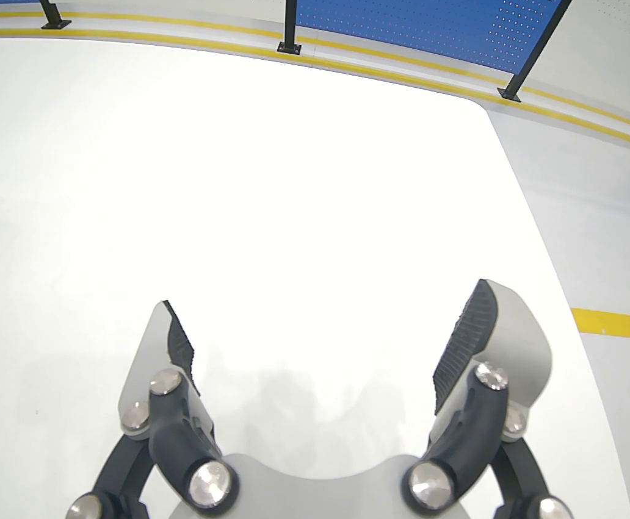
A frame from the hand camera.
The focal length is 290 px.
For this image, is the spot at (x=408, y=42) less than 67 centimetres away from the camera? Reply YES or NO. NO
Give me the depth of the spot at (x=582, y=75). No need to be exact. Somewhere near 174 centimetres.
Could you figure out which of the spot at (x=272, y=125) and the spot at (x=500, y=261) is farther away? Looks like the spot at (x=272, y=125).
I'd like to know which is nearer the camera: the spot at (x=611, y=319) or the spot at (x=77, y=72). The spot at (x=77, y=72), I think.
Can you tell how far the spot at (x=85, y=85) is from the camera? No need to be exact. The depth is 35 centimetres.
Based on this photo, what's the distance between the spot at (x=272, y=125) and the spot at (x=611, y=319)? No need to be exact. 146 centimetres or so.
